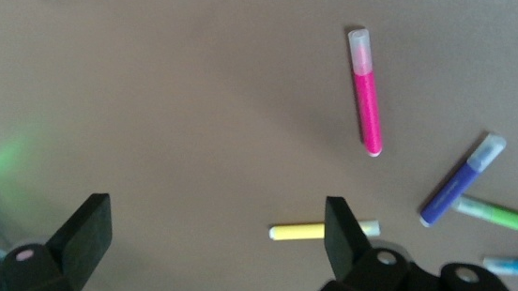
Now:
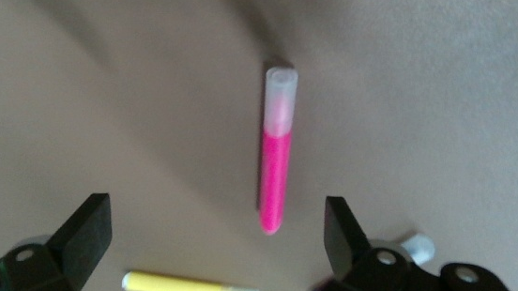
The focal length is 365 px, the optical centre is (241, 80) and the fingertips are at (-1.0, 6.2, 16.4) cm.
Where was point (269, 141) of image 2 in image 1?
[359, 78]
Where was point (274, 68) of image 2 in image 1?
[353, 31]
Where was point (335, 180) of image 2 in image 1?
[413, 101]
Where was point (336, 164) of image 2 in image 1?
[410, 88]
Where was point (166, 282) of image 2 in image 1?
[302, 228]
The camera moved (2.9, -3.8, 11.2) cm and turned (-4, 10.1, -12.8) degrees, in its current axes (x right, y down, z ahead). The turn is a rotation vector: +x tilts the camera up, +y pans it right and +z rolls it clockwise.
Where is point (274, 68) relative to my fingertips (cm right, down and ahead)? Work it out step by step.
In image 1: (353, 31)
Lens distortion: small
Corrected for the turn = (353, 31) rotated by (4, -10.1, 12.8) degrees = (297, 26)
Disparity in y = 26 − 68 = -42 px
Pixels from centre = 26 − 80 = -54 px
Depth = (focal length × move down − pixels from centre × move ahead) / disparity = (365 × (-3.8) − (-54) × 11.2) / (-42) = (-1387 − (-604.8)) / (-42) = -782.2 / (-42) = 18.6 cm
Right of the camera = (x − centre x) × depth / focal length = (274 − 241) × 18.6 / 365 = 1.7 cm
Down from the camera = (y − centre y) × depth / focal length = (68 − 80) × 18.6 / 365 = -0.6 cm
Offset = (right, down, depth) − fingertips = (1.7, -0.6, 18.6) − (-1.0, 6.2, 16.4) = (2.7, -6.8, 2.2) cm
Would closing now pinch that exact spot? no
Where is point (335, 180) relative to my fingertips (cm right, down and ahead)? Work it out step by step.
In image 1: (413, 101)
Lens distortion: small
Corrected for the turn = (413, 101) rotated by (4, -10.1, 12.8) degrees = (334, 103)
Disparity in y = 103 − 180 = -77 px
Pixels from centre = 103 − 80 = 23 px
Depth = (focal length × move down − pixels from centre × move ahead) / disparity = (365 × (-3.8) − 23 × 11.2) / (-77) = (-1387 − 257.6) / (-77) = -1644.6 / (-77) = 21.4 cm
Right of the camera = (x − centre x) × depth / focal length = (335 − 241) × 21.4 / 365 = 5.5 cm
Down from the camera = (y − centre y) × depth / focal length = (180 − 80) × 21.4 / 365 = 5.9 cm
Offset = (right, down, depth) − fingertips = (5.5, 5.9, 21.4) − (-1.0, 6.2, 16.4) = (6.5, -0.3, 5.0) cm
Would closing now pinch that exact spot? no
